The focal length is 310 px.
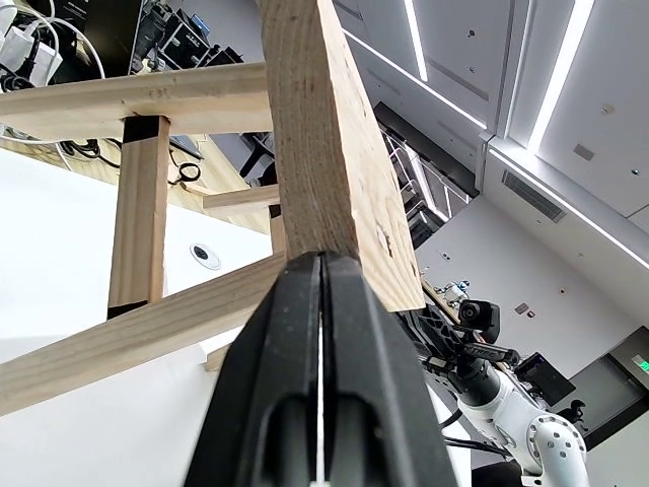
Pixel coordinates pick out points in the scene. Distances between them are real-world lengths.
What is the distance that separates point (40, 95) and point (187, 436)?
10.44 inches

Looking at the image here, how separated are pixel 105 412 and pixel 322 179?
9.60 inches

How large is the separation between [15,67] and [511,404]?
2.352 feet

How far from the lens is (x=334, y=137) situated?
0.11m

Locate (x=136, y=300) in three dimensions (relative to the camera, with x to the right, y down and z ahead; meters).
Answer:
(-0.095, 0.026, 0.158)

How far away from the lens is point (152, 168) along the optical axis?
174mm

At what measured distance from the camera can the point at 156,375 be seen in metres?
0.28

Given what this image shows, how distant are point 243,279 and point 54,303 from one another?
223 mm

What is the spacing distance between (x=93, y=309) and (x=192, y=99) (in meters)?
0.22

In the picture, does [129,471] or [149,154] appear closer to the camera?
[149,154]

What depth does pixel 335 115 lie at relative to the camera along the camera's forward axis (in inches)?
4.38

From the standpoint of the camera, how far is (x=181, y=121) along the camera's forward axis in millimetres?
180

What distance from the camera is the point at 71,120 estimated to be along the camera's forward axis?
181mm

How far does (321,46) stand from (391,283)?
0.10 metres

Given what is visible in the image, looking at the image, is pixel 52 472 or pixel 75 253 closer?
pixel 52 472

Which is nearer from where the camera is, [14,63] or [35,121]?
[35,121]

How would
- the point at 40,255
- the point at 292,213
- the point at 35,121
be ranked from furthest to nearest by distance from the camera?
the point at 40,255
the point at 35,121
the point at 292,213

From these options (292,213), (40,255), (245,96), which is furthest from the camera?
(40,255)

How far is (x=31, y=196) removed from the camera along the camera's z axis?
12.28 inches

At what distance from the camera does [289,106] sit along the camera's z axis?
0.394 feet

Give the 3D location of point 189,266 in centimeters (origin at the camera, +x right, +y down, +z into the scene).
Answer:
(-19.1, 2.2, 44.0)

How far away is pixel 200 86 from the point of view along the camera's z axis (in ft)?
0.53

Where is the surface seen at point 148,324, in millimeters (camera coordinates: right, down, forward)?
(-83, 35, 147)
